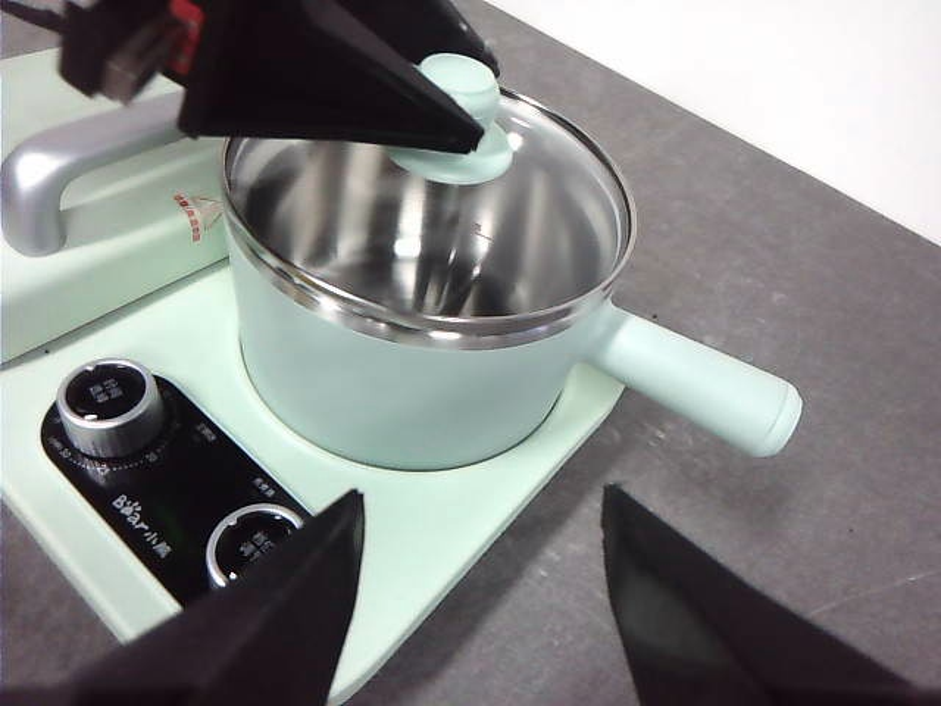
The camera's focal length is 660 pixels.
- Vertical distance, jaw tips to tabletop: 0.18 meters.
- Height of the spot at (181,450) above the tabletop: 0.06 meters.
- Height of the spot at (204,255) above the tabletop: 0.07 meters.
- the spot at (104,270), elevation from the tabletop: 0.08 meters.
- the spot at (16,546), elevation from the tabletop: 0.00 meters.
